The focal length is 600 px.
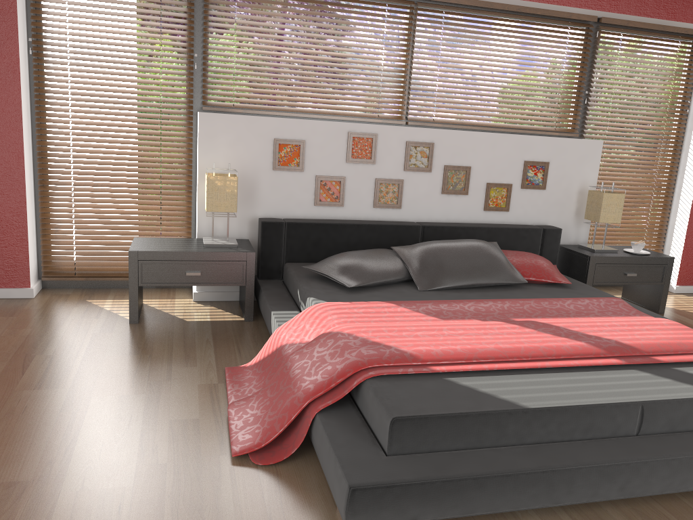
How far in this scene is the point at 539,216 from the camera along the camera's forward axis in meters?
4.43

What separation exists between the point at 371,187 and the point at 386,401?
231 centimetres

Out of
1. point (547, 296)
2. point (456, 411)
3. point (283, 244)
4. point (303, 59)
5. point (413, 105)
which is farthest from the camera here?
point (413, 105)

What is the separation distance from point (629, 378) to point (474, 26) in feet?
9.53

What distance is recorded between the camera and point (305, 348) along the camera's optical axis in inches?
97.4

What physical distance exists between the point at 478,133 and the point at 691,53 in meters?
2.07

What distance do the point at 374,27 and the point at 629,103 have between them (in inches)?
85.2

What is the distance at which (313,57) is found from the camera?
13.2ft

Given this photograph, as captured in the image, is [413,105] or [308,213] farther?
[413,105]

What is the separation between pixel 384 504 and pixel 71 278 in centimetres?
300

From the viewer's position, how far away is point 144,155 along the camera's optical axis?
12.8ft

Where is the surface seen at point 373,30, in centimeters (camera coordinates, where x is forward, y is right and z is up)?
(410, 19, 157)

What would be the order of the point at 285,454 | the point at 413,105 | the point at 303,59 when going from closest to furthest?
the point at 285,454 < the point at 303,59 < the point at 413,105

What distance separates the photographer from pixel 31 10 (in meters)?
3.57

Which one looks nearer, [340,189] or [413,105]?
[340,189]

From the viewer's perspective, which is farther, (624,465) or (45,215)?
(45,215)

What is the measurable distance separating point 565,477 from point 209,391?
1495 millimetres

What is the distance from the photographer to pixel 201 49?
3.87 meters

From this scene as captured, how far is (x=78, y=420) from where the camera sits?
231 cm

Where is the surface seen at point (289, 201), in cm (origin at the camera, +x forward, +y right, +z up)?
(393, -37, 38)

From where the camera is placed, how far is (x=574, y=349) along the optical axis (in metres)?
2.42

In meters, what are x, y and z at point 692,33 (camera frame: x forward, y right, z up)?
(4.71, 2.71, 1.77)

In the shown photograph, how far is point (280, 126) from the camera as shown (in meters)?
3.81
